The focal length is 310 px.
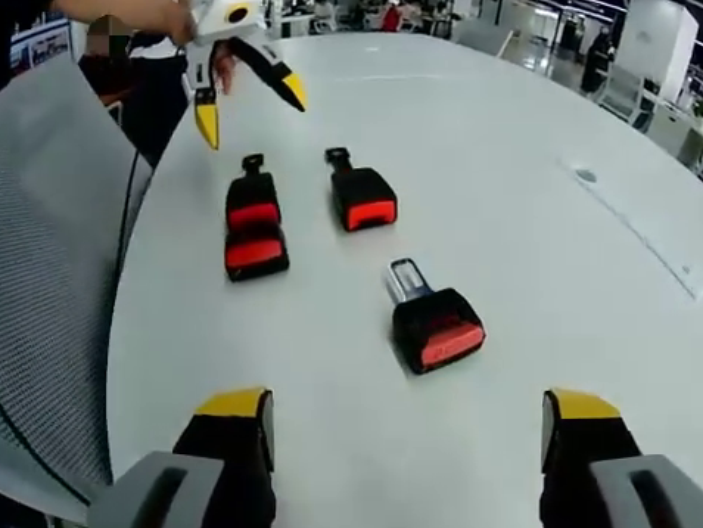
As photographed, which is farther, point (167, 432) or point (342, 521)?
point (167, 432)

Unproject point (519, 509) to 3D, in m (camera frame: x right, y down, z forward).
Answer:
(0.093, 0.148, 0.123)

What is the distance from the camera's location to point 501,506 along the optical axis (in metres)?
0.127

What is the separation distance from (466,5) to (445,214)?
5961mm

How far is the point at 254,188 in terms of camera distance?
0.286 m

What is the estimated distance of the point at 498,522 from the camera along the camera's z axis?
11.9cm

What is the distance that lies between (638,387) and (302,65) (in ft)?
3.256

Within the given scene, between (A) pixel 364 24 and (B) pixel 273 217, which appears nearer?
(B) pixel 273 217

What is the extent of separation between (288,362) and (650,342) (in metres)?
0.317

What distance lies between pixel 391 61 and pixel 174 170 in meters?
0.723

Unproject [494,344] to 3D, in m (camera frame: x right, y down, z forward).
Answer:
(0.102, 0.059, 0.204)

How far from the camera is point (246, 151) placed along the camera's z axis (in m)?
0.407

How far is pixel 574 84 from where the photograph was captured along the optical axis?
3.137 m

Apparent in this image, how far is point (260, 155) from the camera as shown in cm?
38.1

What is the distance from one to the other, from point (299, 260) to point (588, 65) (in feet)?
15.622

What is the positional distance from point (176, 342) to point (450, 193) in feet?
0.995

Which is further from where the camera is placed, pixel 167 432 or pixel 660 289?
pixel 660 289

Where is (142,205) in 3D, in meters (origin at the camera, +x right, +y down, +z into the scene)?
(-0.273, -0.073, 0.334)

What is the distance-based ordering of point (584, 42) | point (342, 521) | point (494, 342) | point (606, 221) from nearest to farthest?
point (342, 521)
point (494, 342)
point (606, 221)
point (584, 42)

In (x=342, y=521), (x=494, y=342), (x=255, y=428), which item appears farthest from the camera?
(x=494, y=342)

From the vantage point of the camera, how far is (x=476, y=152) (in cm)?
39.5

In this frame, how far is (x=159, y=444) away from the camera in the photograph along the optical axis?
6.11 inches

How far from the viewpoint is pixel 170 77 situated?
85.1 cm
